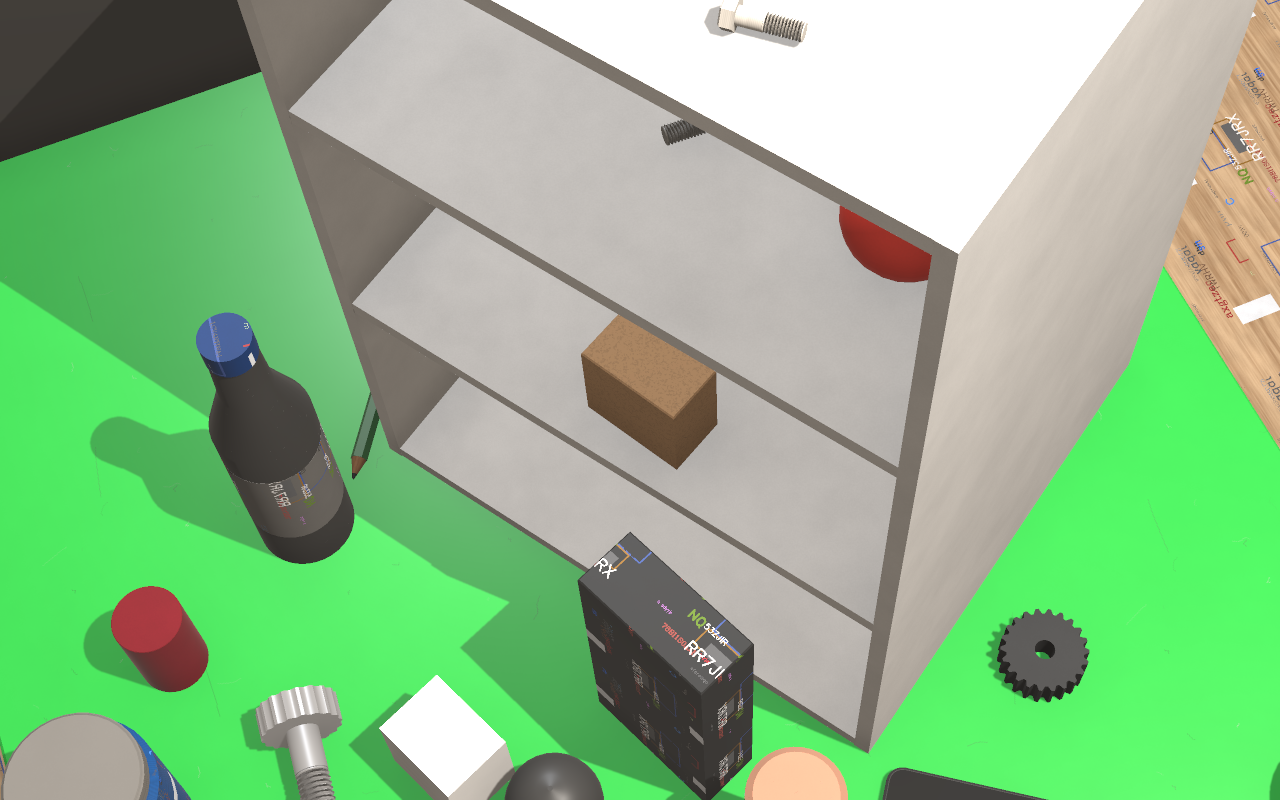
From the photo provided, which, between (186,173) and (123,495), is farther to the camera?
(186,173)

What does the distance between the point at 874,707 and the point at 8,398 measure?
1.984ft

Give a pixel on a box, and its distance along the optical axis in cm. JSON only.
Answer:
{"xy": [650, 390], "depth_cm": 101.4}

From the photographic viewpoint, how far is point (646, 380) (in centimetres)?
101.7

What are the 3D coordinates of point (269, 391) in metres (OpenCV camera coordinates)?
(-0.203, -0.005, 1.100)

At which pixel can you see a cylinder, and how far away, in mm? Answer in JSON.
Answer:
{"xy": [160, 638], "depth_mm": 1158}

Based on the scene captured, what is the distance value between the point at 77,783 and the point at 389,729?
17.2cm

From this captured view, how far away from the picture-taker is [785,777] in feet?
3.392

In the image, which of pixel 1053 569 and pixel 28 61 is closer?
pixel 1053 569

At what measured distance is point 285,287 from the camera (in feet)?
4.413

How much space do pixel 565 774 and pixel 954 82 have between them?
53.3cm

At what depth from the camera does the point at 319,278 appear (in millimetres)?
1347

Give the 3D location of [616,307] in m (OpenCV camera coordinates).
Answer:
(-0.011, -0.042, 0.903)

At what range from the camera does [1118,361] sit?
4.056 ft

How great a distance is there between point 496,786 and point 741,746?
0.147m

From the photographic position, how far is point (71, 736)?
42.48 inches

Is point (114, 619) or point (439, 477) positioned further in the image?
point (439, 477)

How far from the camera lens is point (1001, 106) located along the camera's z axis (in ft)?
2.370

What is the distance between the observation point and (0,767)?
2.075 m
